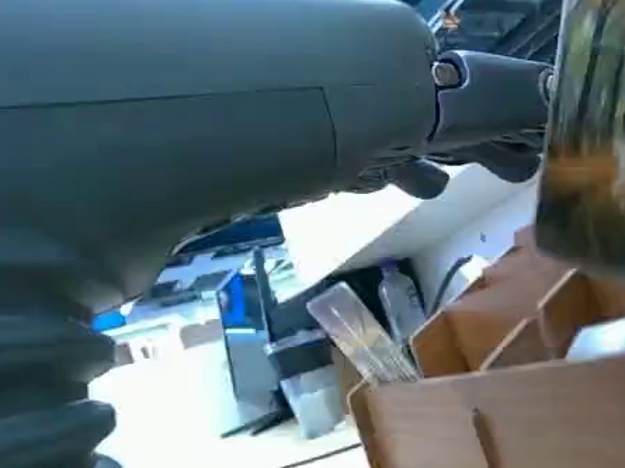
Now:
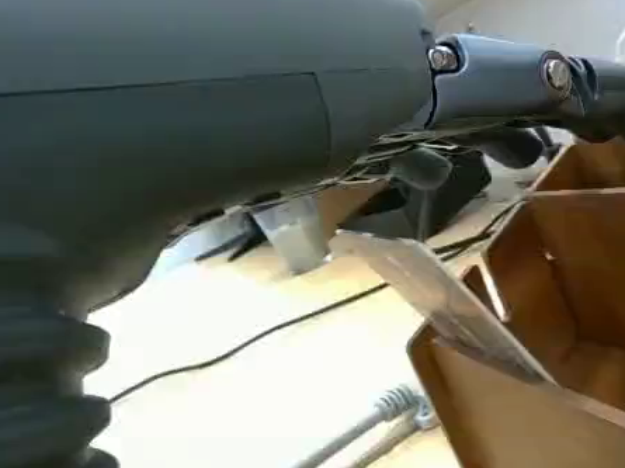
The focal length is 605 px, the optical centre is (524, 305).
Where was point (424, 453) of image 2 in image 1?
out of view
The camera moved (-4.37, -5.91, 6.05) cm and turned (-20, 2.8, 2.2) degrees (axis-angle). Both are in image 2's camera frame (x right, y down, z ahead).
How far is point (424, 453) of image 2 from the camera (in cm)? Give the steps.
Match in image 1: out of view, so can't triangulate
Depth by eye ≈ 24.9 cm
